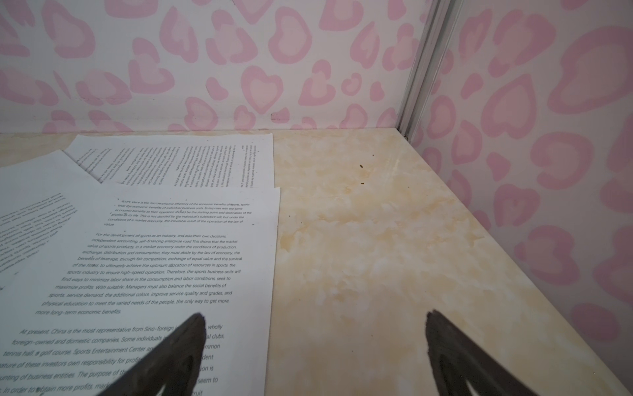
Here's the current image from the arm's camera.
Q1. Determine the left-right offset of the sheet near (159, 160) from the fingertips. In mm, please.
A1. 219 mm left to line up with the sheet near (159, 160).

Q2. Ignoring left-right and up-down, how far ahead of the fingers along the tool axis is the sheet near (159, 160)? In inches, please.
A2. Looks like 9.8 in.

